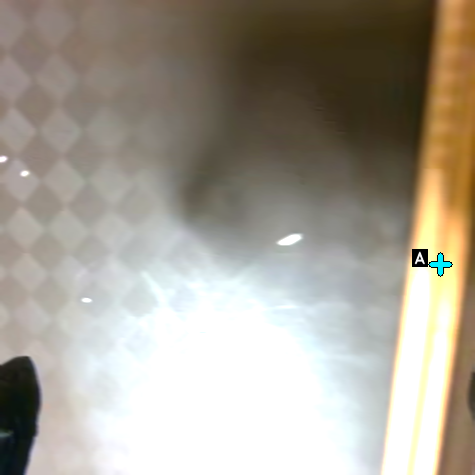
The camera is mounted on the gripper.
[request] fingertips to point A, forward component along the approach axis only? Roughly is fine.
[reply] 5 centimetres
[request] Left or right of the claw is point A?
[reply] right
